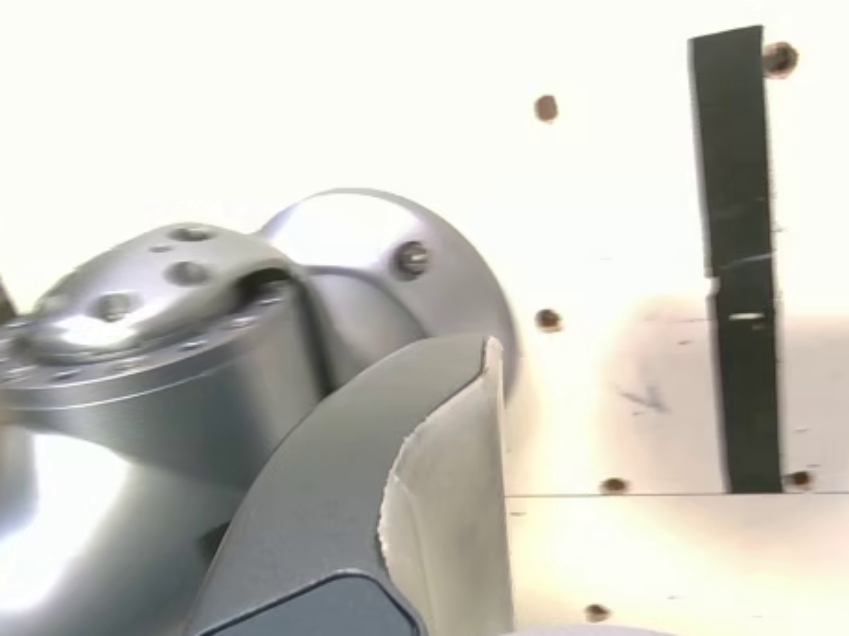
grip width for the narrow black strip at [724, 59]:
19 mm
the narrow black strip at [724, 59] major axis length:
148 mm
